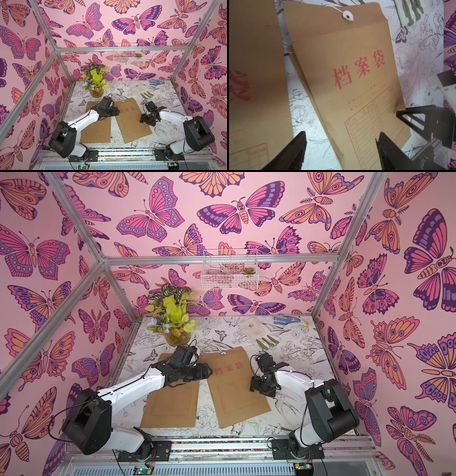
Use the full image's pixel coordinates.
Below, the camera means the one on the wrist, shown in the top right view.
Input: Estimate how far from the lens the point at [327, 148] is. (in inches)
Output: Approx. 7.3 inches
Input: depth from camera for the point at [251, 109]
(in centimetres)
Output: Approx. 13.1 centimetres
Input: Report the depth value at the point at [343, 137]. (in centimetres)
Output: Approx. 19.9 centimetres
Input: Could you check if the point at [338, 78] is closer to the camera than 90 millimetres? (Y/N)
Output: N
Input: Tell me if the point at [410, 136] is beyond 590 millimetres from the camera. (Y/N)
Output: N
